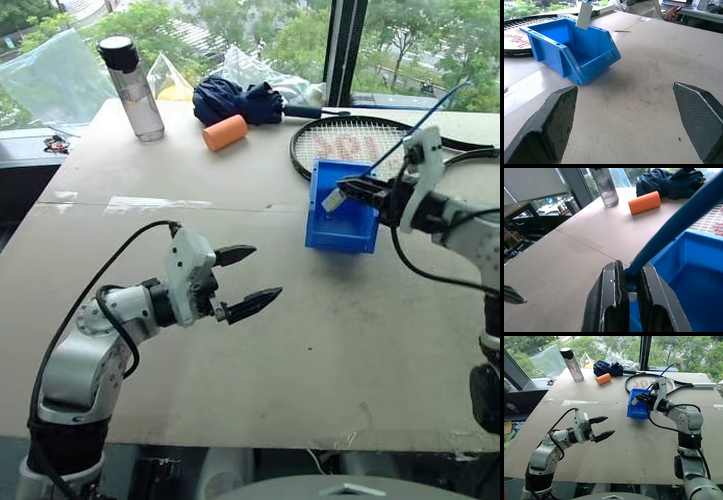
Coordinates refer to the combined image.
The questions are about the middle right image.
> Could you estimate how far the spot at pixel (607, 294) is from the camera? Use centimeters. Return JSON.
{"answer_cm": 6}
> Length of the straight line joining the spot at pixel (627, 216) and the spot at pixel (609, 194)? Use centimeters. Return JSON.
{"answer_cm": 18}
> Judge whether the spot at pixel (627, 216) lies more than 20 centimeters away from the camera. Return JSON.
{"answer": true}
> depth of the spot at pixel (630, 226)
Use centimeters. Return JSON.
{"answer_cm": 47}
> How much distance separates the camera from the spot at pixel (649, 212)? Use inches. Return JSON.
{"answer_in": 19}
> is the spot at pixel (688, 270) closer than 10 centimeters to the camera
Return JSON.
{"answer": false}
